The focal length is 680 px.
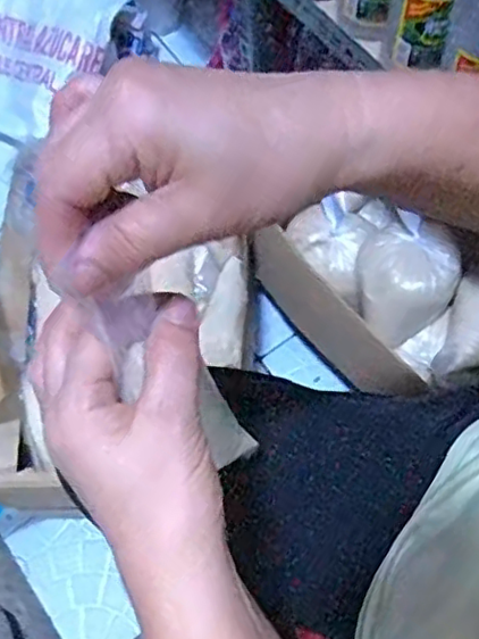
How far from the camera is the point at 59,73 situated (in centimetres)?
102.7

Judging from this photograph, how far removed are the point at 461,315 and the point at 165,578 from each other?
606 millimetres

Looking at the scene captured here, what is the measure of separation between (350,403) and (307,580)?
141mm

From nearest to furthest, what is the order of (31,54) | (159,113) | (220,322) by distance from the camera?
1. (159,113)
2. (220,322)
3. (31,54)

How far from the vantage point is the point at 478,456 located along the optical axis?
16.89 inches

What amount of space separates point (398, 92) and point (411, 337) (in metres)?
0.545

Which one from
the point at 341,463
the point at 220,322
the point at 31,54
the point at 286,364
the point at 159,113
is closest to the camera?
the point at 159,113

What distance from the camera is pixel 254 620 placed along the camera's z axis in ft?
0.923

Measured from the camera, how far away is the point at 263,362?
3.088 ft

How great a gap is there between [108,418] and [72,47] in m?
0.887

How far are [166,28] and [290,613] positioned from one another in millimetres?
993

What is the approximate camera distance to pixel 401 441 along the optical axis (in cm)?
53.7

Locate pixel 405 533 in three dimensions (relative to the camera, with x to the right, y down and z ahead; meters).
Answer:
(0.106, 0.136, 0.422)

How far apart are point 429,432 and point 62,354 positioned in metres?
0.343

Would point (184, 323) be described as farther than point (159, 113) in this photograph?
Yes

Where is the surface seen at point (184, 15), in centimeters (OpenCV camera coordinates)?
(-8.8, -49.4, 116.0)

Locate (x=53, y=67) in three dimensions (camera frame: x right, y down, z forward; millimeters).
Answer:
(-266, -361, 1030)

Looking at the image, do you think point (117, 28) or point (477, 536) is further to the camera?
point (117, 28)

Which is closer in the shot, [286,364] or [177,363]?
[177,363]

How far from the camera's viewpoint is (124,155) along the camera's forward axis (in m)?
0.229

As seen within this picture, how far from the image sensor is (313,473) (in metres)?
0.529

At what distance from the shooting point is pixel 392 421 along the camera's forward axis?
1.778ft

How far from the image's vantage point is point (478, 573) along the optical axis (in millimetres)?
341
